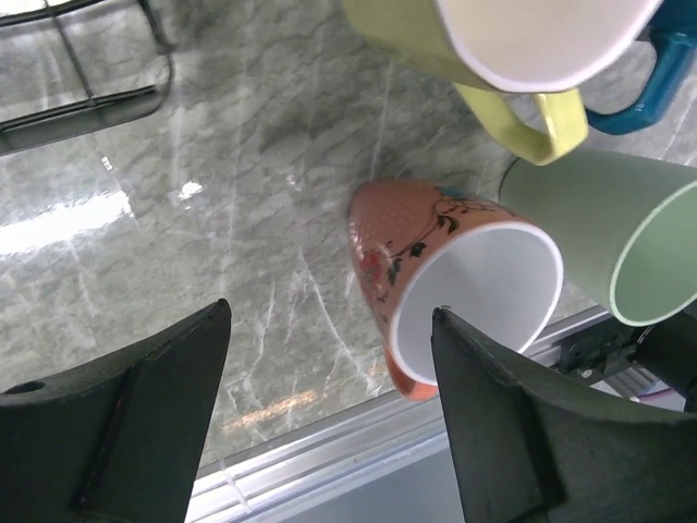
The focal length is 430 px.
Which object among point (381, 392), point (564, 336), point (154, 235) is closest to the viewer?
point (154, 235)

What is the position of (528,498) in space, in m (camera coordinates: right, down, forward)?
(0.031, 0.040, 0.072)

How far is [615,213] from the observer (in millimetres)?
192

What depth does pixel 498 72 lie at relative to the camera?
11.9 cm

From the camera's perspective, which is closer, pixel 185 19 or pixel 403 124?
pixel 185 19

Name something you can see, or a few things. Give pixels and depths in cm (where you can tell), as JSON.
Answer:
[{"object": "rack", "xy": [88, 98], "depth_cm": 18.6}, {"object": "green cup", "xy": [610, 240], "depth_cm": 19.1}, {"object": "yellow cup", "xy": [512, 45], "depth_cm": 12.2}, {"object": "patterned pink cup", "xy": [456, 294]}]

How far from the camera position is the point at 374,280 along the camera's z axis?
0.598 ft

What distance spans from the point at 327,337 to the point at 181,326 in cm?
18.0

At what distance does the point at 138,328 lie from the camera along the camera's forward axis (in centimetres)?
24.6

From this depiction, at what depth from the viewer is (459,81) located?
0.139 meters

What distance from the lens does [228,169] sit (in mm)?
219

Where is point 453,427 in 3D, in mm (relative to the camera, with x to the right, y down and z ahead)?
(30, 47, 121)

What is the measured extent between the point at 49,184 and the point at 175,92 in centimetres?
7.3

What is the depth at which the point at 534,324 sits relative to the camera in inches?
7.75

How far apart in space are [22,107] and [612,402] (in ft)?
0.760

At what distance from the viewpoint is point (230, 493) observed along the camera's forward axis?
0.335m

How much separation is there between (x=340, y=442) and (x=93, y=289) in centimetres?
22.2
